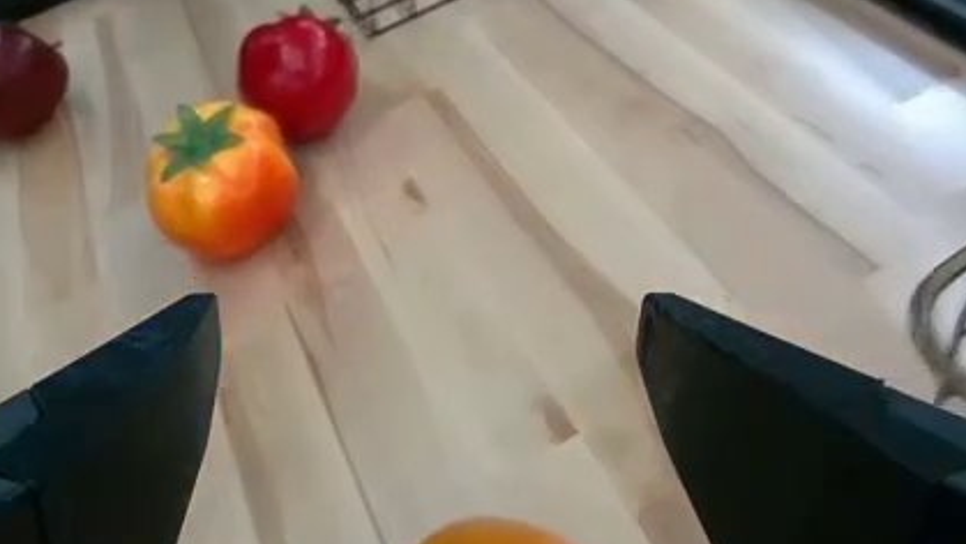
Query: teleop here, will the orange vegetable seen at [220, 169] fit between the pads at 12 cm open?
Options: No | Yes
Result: Yes
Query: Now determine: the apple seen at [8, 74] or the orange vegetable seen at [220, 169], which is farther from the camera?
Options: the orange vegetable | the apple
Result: the apple
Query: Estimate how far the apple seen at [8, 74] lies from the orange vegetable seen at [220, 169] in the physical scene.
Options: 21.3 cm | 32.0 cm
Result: 21.3 cm
